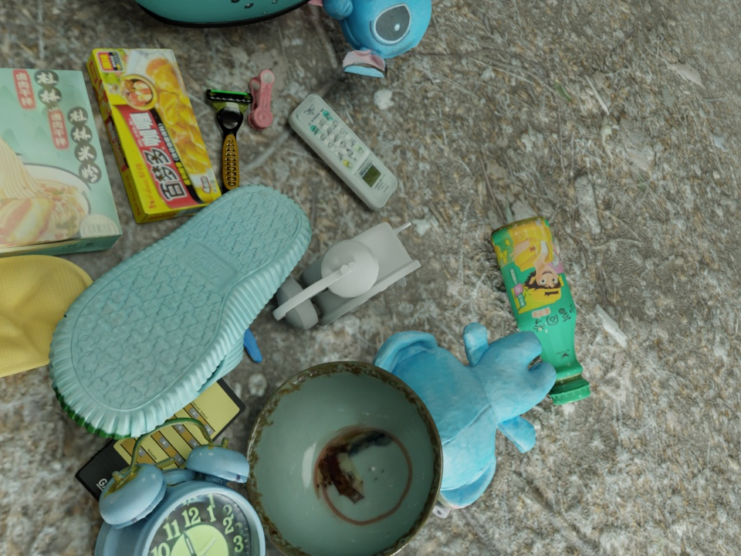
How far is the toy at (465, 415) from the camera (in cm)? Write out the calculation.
Edges: (394, 333), (476, 499)
Actual size ≈ 17.7 cm
Size in the image = √((476 − 394)² + (499 − 333)²) = 185 px
Focal length ≈ 710 px
Depth = focal length × actual size / size in the image = 710 × 17.7 / 185 = 67.9 cm
